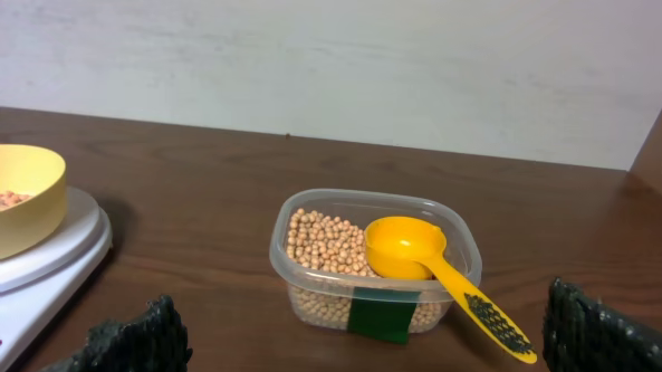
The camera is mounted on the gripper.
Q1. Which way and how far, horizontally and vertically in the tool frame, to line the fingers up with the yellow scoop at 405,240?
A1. Right 1.6 inches / down 3.3 inches.

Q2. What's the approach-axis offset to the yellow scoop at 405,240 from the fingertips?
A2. 7.3 inches.

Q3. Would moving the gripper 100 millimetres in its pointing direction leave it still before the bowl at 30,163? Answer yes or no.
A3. Yes.

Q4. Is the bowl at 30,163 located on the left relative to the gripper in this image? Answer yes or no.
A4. Yes.

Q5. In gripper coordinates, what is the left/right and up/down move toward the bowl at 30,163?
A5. Left 10.9 inches / down 1.1 inches.

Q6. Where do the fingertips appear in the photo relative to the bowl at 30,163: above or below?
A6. Below.

